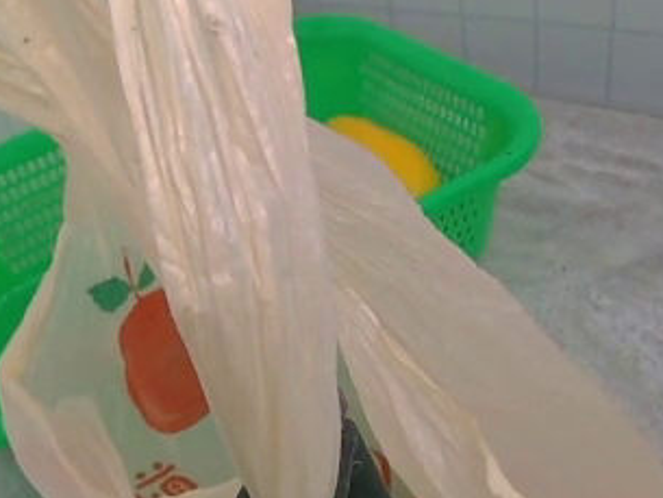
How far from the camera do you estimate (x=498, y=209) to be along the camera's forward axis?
59.0cm

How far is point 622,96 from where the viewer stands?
741 mm

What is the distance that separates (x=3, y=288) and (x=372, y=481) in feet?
1.824

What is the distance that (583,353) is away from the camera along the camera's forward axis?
48.4 centimetres

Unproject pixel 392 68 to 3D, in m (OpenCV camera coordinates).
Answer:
(0.043, -0.129, 0.603)

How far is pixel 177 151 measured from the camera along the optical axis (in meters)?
0.082

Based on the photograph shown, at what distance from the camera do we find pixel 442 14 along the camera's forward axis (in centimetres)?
78.6

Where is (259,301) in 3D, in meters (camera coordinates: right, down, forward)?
(-0.007, 0.005, 0.083)

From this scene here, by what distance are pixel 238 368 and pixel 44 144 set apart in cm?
53.2

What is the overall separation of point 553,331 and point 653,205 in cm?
13.3

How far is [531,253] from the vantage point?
55.2 centimetres

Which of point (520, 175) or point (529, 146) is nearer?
point (529, 146)

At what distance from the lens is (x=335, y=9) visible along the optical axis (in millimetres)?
850

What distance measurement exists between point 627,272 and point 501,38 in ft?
1.053

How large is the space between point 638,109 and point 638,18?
8.6cm

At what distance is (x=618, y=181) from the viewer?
592 millimetres

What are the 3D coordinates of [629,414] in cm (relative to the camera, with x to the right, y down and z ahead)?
(15.2, 8.4, 44.9)

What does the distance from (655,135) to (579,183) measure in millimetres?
80

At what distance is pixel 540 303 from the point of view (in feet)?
1.698
